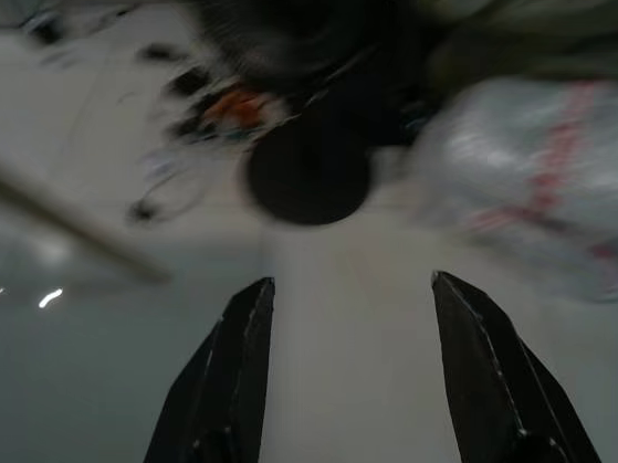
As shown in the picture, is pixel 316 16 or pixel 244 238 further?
pixel 244 238

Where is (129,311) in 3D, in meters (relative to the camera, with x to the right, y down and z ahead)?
(-0.362, 0.161, 0.920)

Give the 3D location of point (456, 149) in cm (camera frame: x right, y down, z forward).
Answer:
(26.3, -14.6, 80.3)

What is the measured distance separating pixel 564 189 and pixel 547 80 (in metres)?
0.246

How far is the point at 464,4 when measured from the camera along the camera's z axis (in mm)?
749

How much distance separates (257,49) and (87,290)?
60.7 cm

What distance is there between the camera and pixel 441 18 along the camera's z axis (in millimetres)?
801

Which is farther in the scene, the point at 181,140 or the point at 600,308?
the point at 181,140

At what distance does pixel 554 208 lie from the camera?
743 mm

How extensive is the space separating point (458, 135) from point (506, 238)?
0.225 metres

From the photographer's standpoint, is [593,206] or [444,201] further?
[444,201]

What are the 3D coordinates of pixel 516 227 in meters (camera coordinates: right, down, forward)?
(0.390, -0.008, 0.840)

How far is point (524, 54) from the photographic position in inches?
32.71

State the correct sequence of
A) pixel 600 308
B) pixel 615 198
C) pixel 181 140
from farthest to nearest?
pixel 181 140, pixel 600 308, pixel 615 198

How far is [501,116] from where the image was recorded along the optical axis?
790 millimetres

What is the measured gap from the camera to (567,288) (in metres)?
0.865

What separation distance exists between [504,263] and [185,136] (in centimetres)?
82.7

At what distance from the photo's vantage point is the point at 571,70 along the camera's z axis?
81.0 cm

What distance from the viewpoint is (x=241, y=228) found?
1.009 m

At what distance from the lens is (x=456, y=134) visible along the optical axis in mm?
808

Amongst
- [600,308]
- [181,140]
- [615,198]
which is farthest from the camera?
[181,140]

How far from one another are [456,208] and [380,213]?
172 millimetres

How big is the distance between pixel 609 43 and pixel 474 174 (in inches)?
12.83
